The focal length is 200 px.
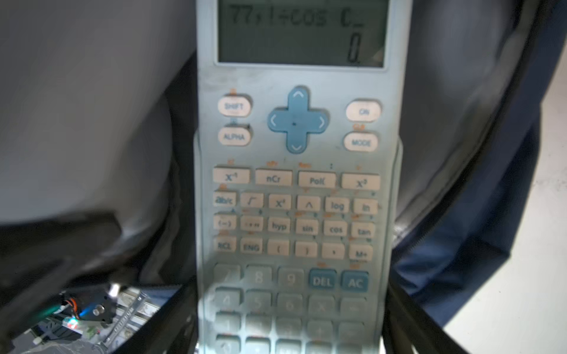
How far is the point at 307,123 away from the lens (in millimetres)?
72

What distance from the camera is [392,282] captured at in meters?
0.082

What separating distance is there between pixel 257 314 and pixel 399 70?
104 mm

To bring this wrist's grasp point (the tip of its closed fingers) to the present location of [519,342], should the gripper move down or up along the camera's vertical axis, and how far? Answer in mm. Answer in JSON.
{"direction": "down", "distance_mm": 136}

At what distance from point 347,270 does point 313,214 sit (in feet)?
0.081

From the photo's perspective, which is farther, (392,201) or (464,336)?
(464,336)

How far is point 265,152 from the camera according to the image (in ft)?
0.244

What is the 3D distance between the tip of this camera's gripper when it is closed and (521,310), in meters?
0.307

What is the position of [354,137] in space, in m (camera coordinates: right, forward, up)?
(0.023, 0.072, 0.012)

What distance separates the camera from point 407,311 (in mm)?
67

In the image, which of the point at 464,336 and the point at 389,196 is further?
the point at 464,336

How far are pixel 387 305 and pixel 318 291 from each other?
0.029 m

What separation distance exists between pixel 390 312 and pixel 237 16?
0.384 feet

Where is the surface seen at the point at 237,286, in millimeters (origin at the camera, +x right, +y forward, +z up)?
(-21, 81, -44)

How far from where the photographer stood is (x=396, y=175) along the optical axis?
0.074m

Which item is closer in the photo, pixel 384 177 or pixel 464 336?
pixel 384 177

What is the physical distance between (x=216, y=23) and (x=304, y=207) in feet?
0.226

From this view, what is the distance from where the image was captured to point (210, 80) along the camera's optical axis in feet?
0.235

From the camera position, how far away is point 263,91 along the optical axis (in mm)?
71

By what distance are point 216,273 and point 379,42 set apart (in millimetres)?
102

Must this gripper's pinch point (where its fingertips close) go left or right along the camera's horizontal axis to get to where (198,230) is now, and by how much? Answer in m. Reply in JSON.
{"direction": "left", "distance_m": 0.036}

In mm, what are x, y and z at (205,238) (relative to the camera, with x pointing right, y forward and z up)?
(-34, 80, -25)

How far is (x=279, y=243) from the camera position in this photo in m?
0.078

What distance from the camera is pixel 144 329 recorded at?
6.7cm

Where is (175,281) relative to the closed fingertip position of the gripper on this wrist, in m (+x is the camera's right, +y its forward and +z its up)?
(-0.079, 0.043, -0.021)
